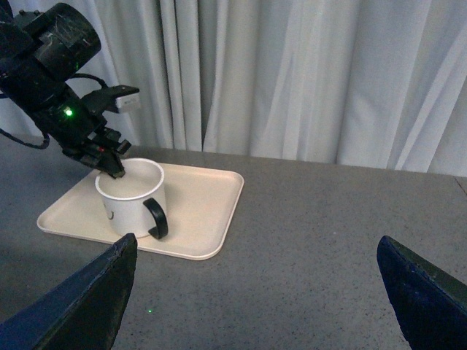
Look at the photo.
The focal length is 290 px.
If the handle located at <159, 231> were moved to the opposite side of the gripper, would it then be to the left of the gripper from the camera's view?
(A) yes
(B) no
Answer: (B) no
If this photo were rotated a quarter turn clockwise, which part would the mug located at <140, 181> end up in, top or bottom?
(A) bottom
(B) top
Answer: (B) top
